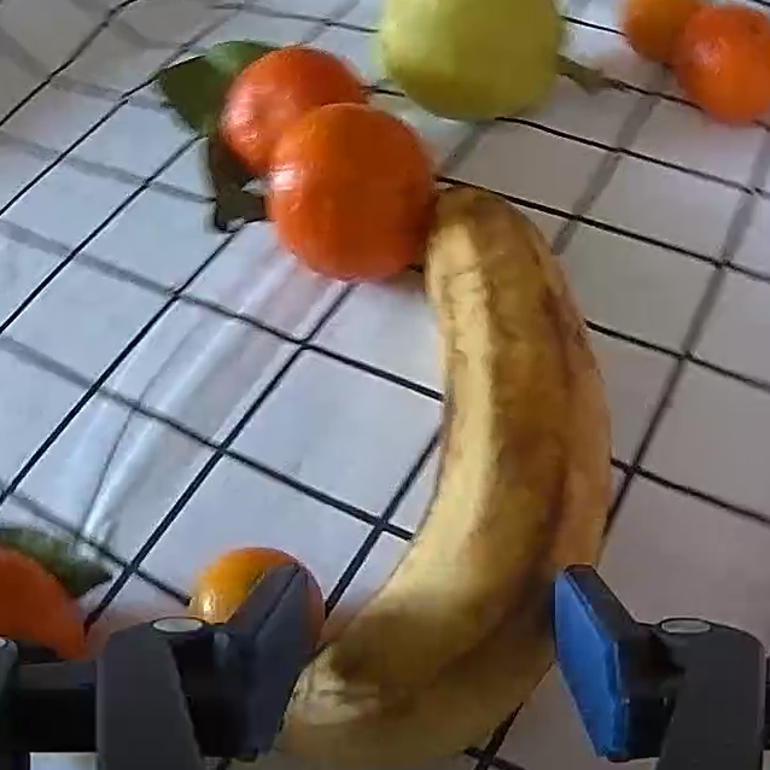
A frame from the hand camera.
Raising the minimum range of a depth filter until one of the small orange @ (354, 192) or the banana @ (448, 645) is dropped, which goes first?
the banana
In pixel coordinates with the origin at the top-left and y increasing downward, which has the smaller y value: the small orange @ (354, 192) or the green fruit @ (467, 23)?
the green fruit
